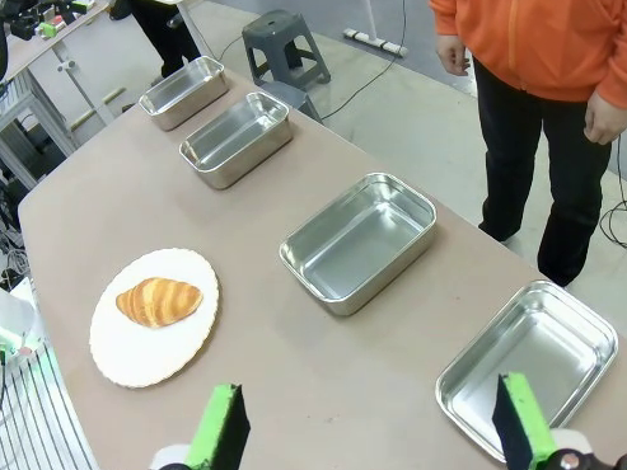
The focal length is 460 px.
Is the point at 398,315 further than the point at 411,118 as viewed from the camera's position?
No

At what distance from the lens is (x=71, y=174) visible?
37.57 inches

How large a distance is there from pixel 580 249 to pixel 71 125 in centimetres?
293.0

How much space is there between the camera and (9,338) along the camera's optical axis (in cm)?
83.9

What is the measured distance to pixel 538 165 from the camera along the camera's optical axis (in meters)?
1.71

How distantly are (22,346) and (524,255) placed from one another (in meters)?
1.53

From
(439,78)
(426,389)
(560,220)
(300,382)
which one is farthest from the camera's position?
(439,78)

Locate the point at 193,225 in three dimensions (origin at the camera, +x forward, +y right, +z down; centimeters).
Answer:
(73.1, -19.4, -1.7)

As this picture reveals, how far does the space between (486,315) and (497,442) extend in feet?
0.49

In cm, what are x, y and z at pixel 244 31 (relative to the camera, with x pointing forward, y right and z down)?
(217.2, -35.9, -103.8)

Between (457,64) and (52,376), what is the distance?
1.10m

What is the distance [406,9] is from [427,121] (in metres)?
1.19

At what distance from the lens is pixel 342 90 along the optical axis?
2361mm

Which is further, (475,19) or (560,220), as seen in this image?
(560,220)

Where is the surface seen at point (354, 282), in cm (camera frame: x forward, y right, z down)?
(58.3, 5.2, 6.1)

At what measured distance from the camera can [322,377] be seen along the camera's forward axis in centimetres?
51.8

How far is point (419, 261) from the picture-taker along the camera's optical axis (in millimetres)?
576

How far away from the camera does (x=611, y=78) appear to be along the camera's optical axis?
2.148 ft

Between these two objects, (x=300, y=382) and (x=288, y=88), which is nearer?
(x=300, y=382)

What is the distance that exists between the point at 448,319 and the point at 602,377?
0.20m

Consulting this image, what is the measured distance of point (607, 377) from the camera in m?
0.41

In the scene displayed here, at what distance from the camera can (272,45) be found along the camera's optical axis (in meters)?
2.12

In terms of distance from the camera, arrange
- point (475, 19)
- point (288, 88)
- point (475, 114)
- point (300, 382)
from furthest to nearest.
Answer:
point (475, 114), point (288, 88), point (475, 19), point (300, 382)
